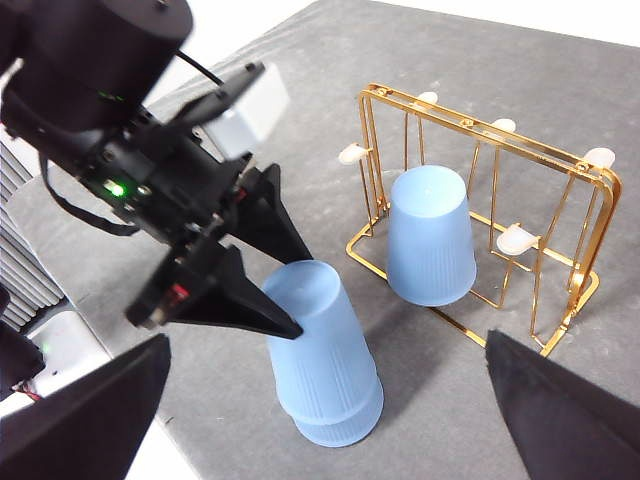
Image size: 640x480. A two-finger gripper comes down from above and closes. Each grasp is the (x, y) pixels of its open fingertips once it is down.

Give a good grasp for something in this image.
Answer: [[375, 229], [482, 222]]

